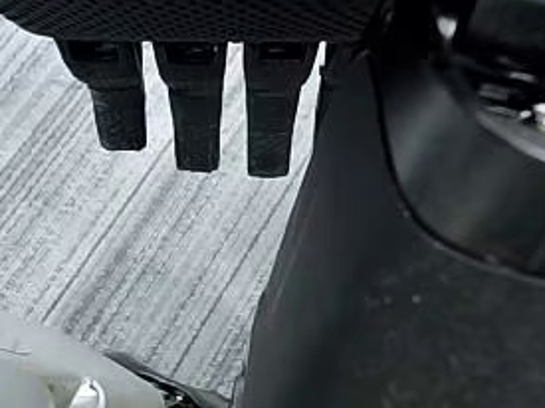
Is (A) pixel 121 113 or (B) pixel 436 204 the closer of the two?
(B) pixel 436 204

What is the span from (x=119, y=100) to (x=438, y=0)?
10.6 centimetres

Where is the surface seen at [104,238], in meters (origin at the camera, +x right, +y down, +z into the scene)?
(-0.142, 0.028, 0.505)

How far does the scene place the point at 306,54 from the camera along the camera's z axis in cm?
11.9

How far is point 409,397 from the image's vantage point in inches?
2.76

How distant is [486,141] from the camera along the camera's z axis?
0.056 m

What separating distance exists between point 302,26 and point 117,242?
44.9 cm

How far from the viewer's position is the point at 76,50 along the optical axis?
119 millimetres

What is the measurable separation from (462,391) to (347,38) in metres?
0.046

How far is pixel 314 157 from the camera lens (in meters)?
0.076

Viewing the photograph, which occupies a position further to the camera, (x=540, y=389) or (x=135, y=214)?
(x=135, y=214)

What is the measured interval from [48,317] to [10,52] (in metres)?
0.241

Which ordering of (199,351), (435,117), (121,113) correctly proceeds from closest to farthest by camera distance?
(435,117), (121,113), (199,351)

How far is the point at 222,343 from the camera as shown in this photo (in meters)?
0.499

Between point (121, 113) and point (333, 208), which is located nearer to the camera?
point (333, 208)

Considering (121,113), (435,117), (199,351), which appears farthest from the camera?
(199,351)

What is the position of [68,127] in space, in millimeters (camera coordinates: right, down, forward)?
(-181, -68, 522)

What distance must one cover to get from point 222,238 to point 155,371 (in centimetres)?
11.8

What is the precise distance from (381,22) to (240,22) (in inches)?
0.84

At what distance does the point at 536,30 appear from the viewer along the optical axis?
0.193 ft

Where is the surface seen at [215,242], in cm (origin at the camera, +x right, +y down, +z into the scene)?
(-4.9, 3.2, 51.5)

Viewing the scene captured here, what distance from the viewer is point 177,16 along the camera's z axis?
0.080 metres

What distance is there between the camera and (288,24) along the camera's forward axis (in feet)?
0.264
